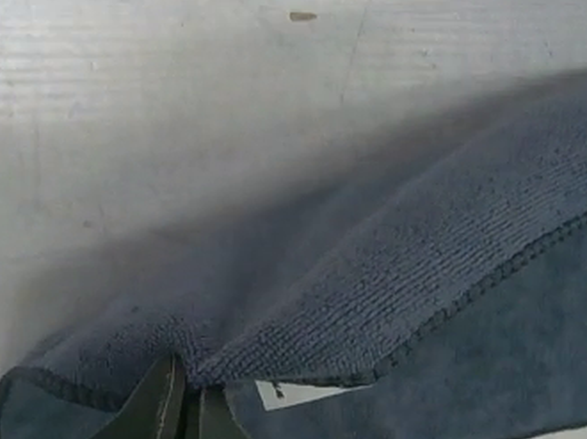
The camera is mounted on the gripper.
[INFO] depth of the surface at 116,299: 282 mm
[INFO] the surface at 171,16 distance to camera: 278 mm
[INFO] depth of the surface at 176,267: 289 mm
[INFO] camera-to-surface at 2,178 distance: 258 mm
